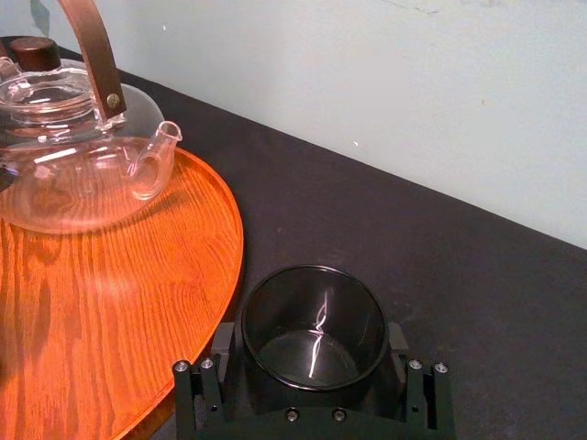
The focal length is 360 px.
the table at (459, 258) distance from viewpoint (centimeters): 28.5
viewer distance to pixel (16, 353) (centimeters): 20.5
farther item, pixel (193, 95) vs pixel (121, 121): pixel (193, 95)
